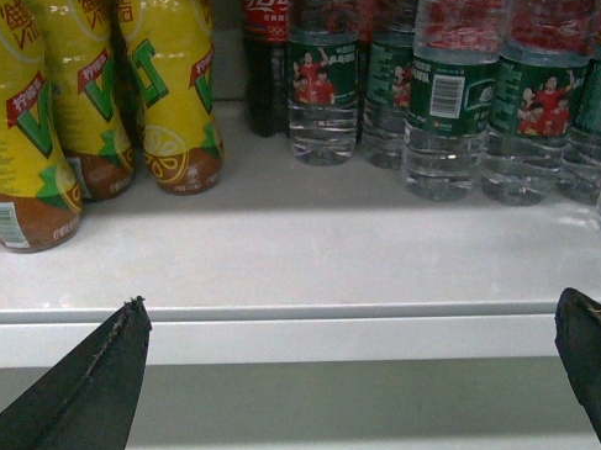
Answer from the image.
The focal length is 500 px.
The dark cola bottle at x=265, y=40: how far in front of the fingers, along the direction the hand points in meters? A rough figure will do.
In the gripper's forward direction, the gap from the tips to the dark cola bottle at x=265, y=40 measures 0.40 m.

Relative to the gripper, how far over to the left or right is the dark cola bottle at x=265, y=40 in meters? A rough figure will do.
Laterally, the dark cola bottle at x=265, y=40 lies away from the gripper tips by 0.04 m to the left.

